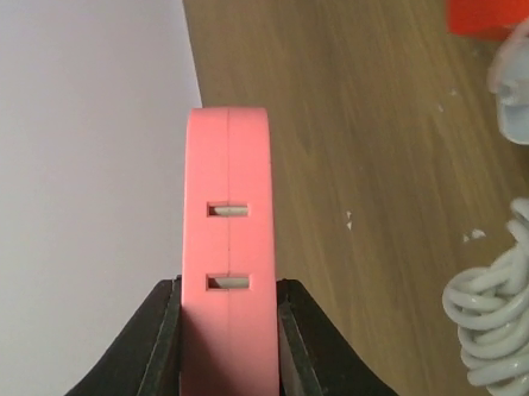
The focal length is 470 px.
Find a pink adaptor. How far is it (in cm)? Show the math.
Pixel: (241, 268)
Edge pixels: (183, 265), (274, 265)
Size in pixels = 274 - 183 = 91 px
True size ≈ 1.6 cm
Depth = focal length · true size / size in pixels = 470 · 1.6 / 91 = 8.3 cm
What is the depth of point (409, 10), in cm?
32.8
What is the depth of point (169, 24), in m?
0.73
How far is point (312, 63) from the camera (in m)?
0.43
